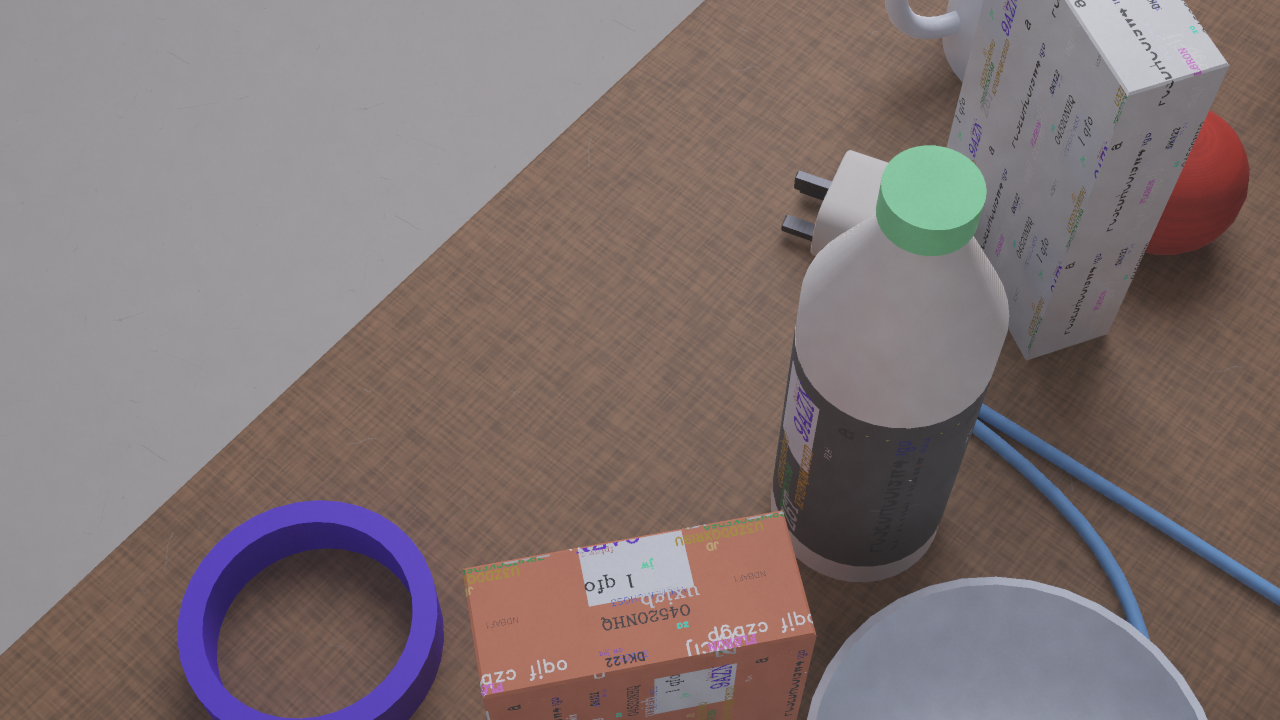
Checking: how far is point x=692, y=627 from my camera right now, in cm? Return JSON.
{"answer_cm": 45.9}
Camera distance of the bottle at pixel x=889, y=371, in cm? Return JSON.
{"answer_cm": 51.3}
Please identify which of the box at pixel x=1078, y=149 and point x=529, y=637 is nearest the camera. Return JSON.
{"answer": "point x=529, y=637"}
How far is the bottle at pixel x=889, y=371 from point x=1105, y=38, in cm? Return JSON.
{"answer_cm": 14.2}
What is the range offset of point x=45, y=407 behind point x=1059, y=181, in cm? Return JSON.
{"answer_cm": 114.4}
i need the depth for point x=1105, y=38
In cm, please. Return JSON.
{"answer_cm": 55.6}
